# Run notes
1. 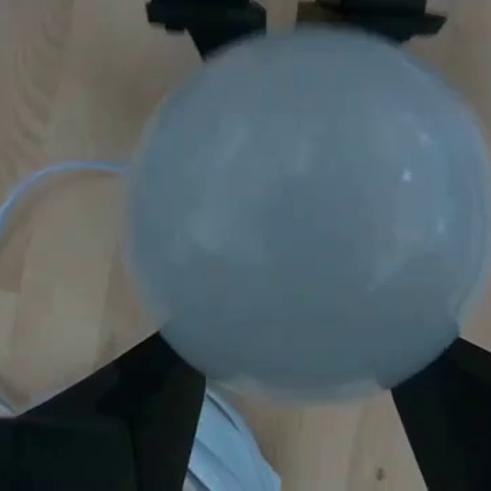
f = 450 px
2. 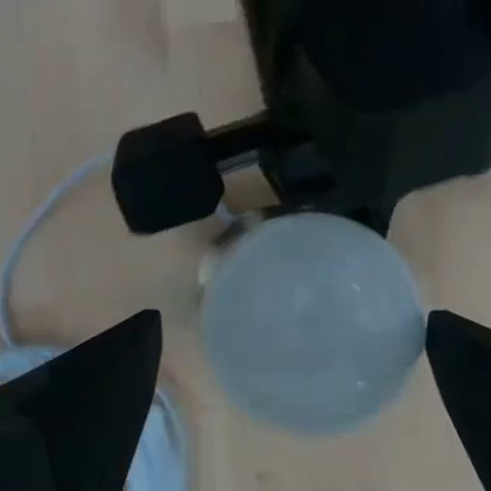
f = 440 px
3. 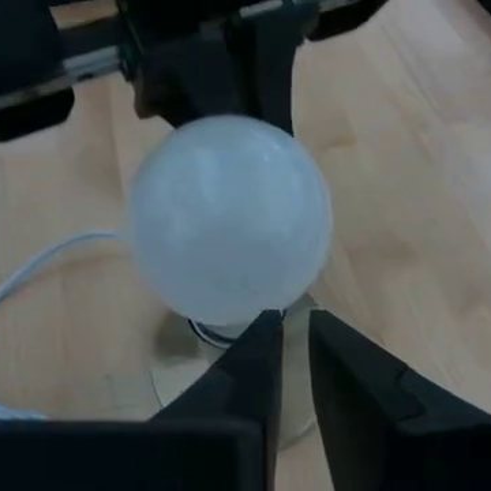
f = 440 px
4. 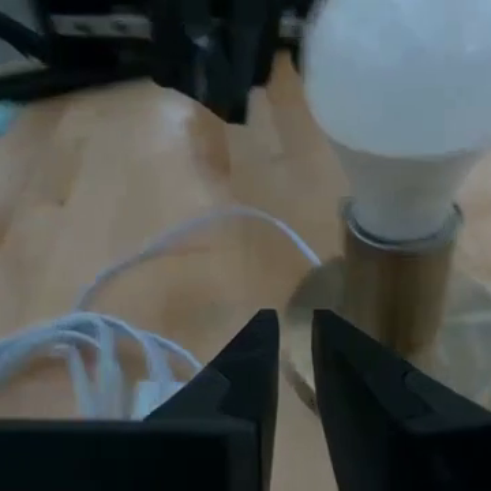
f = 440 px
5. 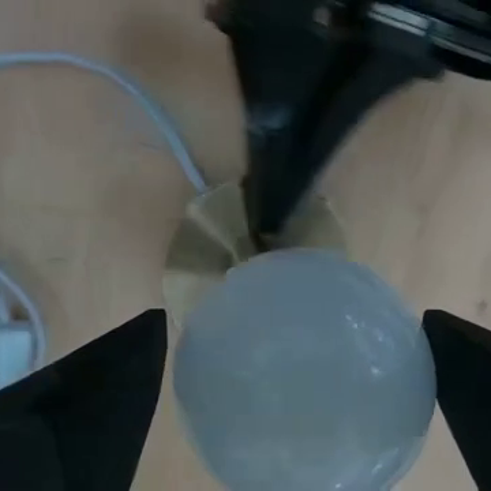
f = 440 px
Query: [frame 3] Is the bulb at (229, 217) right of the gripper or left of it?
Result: The answer is left.
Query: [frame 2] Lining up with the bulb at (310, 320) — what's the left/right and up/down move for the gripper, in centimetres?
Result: Move the gripper 0.3 centimeters right and 0.2 centimeters up.
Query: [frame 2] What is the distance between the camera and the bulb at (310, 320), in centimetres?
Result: Maybe 10.5 centimeters.
